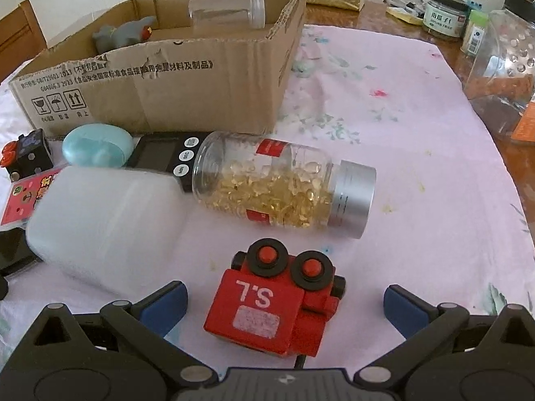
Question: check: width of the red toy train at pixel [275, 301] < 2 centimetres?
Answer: no

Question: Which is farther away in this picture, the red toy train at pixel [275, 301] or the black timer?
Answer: the black timer

